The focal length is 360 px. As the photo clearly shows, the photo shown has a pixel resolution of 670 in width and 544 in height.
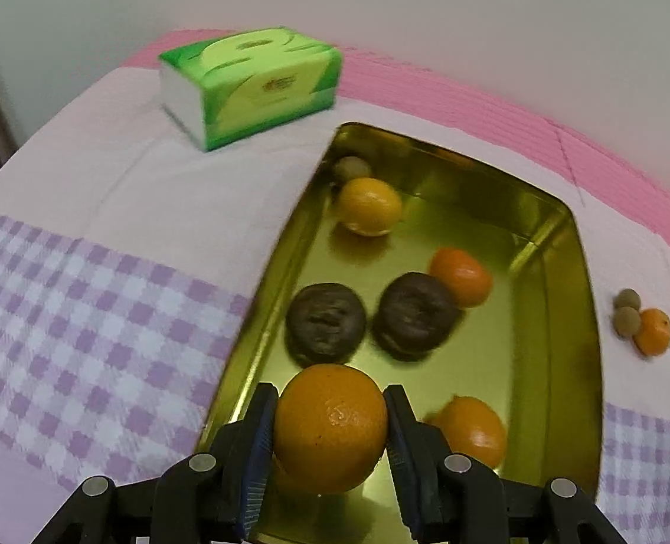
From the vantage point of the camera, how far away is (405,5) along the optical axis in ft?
1.183

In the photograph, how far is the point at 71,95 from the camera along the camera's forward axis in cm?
56.4

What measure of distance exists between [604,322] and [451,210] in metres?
0.156

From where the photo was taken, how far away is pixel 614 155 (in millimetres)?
410

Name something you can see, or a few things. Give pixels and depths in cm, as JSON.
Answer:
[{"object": "green tissue pack", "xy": [250, 86], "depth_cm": 24.1}, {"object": "gold tin tray", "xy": [584, 348], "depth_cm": 16.7}, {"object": "cloth-covered counter", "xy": [91, 278], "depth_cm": 18.5}, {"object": "small brownish fruit", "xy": [352, 169], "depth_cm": 23.8}]

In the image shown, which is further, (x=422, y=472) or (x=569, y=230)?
(x=569, y=230)

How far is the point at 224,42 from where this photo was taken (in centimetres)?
25.3

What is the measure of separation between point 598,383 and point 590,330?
34mm

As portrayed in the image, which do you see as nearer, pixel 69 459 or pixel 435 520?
pixel 435 520

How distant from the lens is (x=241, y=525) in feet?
0.191

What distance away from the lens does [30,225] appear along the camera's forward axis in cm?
20.0

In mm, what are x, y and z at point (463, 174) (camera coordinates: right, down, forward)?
(88, -68, 233)

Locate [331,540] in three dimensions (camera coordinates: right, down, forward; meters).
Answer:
(-0.001, 0.121, 0.131)

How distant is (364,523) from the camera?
13.8 cm

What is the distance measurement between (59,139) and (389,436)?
36.9 cm

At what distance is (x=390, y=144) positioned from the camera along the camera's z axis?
233 millimetres

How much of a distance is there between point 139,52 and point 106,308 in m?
0.408

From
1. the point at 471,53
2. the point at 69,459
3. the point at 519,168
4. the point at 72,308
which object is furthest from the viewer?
the point at 471,53
